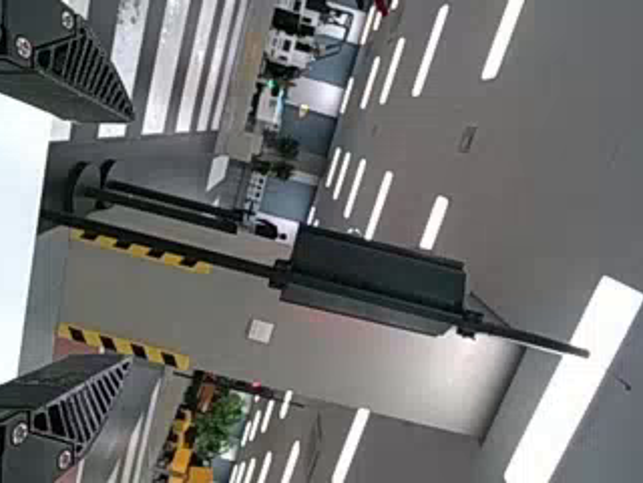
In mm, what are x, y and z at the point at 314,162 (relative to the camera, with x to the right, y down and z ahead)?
(-170, -1678, 9205)

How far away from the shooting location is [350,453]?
4.513 metres

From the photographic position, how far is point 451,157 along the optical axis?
447.3cm

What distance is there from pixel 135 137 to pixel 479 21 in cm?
378.3

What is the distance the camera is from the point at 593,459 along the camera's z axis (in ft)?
6.436

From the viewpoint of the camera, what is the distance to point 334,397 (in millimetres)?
2501

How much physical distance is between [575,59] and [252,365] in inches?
109.44

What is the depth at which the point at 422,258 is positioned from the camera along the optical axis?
1782 millimetres

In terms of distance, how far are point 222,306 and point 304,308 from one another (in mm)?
449

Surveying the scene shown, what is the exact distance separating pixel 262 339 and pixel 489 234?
1.965m

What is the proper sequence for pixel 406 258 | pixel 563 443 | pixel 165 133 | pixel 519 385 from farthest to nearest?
1. pixel 165 133
2. pixel 519 385
3. pixel 563 443
4. pixel 406 258

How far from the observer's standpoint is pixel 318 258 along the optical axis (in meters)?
1.702

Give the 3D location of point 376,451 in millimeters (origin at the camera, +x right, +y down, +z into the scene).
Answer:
(511, 1984, 4150)

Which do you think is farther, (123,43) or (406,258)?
(123,43)

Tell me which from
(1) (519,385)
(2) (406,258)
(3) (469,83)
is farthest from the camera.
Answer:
(3) (469,83)

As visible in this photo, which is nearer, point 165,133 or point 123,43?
point 123,43

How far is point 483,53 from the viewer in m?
4.319

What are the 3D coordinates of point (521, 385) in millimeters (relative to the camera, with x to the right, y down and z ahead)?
(1106, 802, 2512)

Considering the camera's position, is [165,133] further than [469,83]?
No

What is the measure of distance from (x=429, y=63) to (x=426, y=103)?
0.747 meters

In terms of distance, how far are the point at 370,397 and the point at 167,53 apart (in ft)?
8.731

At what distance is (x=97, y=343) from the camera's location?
2.339 meters

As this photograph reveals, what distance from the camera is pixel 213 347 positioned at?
2387 millimetres
